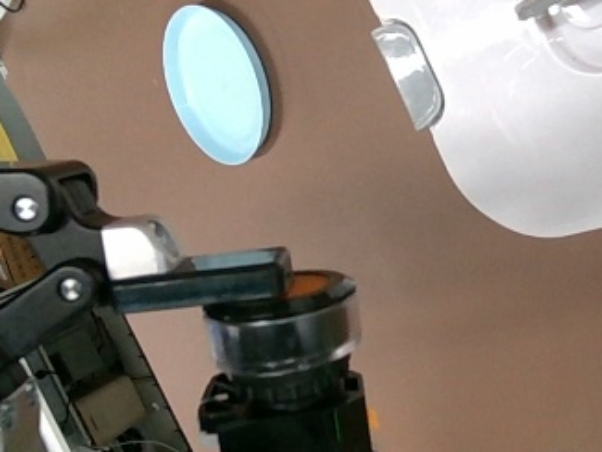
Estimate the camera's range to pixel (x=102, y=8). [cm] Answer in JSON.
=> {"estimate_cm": 100}
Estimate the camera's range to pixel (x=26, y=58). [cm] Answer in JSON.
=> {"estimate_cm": 126}
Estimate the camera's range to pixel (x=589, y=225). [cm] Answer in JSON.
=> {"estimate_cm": 37}
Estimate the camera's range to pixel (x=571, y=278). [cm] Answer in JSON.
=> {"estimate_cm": 58}
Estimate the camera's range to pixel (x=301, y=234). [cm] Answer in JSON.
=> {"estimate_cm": 85}
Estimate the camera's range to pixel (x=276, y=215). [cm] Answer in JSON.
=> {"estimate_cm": 87}
